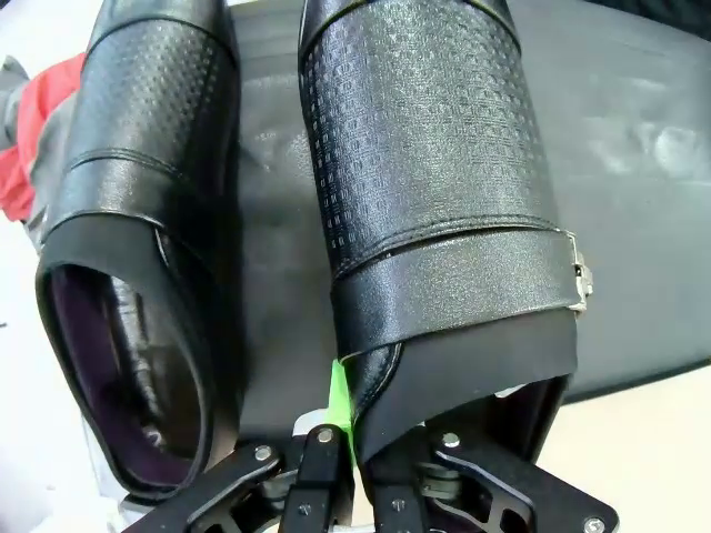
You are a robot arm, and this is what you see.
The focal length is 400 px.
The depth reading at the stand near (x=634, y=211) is 20.7 cm.
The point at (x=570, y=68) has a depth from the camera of 18.6 cm.
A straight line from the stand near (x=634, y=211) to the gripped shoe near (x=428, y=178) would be 19.2 cm long.
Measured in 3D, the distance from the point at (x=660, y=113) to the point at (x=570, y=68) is 7.4 cm.
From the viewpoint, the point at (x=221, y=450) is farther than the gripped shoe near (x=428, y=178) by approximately 5.2 cm.
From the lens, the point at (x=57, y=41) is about 122.4 cm away.
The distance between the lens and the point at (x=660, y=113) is 19.1 cm.
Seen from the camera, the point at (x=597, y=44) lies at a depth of 18.2 cm.
